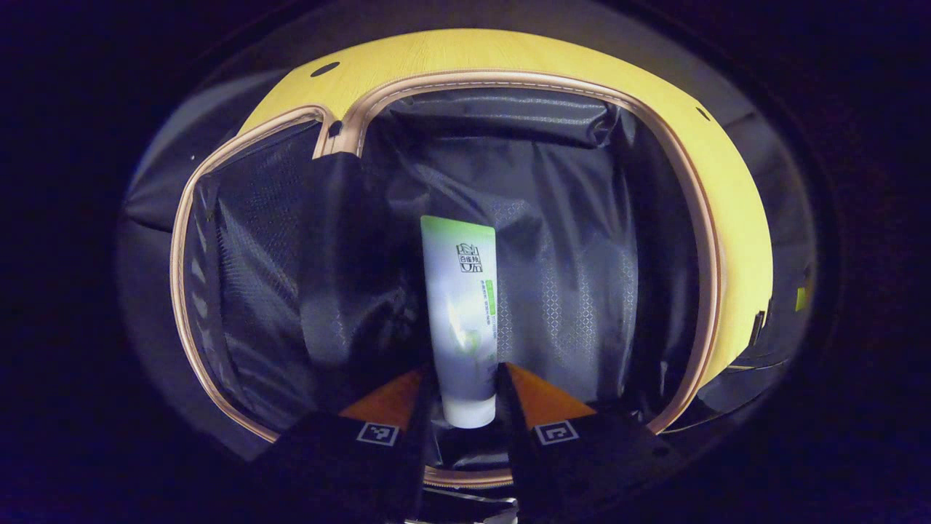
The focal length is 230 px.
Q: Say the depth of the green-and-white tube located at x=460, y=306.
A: 10.8 cm.
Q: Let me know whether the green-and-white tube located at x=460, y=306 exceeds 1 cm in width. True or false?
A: True.
